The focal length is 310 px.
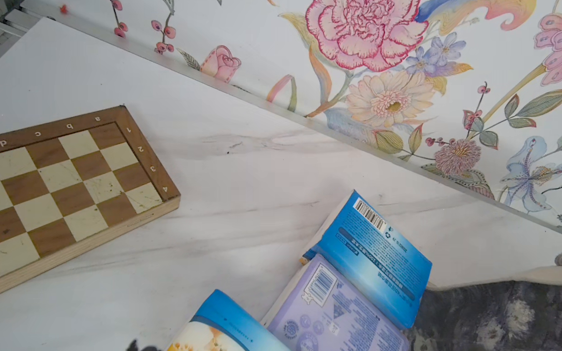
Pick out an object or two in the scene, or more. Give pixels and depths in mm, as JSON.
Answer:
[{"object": "chessboard", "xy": [14, 208], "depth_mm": 280}]

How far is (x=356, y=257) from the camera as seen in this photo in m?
0.321

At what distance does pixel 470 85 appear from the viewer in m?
0.452

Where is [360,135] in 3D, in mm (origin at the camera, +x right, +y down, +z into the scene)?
(148, -68, 551)

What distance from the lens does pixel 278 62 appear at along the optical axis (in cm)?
47.1

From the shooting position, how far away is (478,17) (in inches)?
14.93

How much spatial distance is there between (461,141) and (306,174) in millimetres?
311

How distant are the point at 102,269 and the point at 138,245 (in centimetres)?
3.6

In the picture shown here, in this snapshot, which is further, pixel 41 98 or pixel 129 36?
pixel 129 36

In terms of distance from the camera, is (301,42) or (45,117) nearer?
(45,117)

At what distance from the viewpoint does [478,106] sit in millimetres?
476

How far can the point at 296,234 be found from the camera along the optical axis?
39.0 cm

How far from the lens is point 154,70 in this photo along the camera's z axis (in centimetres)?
44.6

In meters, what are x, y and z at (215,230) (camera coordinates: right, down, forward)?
(-0.072, 0.060, 0.359)

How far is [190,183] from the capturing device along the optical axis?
378mm

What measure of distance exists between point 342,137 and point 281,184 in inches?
6.70

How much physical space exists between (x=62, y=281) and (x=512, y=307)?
1.393 ft

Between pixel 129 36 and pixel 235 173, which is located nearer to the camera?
pixel 235 173
